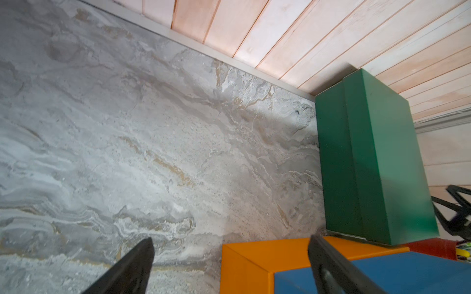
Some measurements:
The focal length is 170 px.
Operator: gripper pushed 10 centimeters where it points... still short of the orange box seen at (252, 260)? Write 1 for yes and 0 for no.
Robot: 0
Operator: You're trying to reach the orange box seen at (252, 260). Move left or right? Tell me briefly.
Robot: Going by the photo, right.
Operator: Gripper-frame vertical error to the orange box seen at (252, 260)? I need it in centimetres. Tell me briefly.
Robot: Should be 11.3 centimeters down.
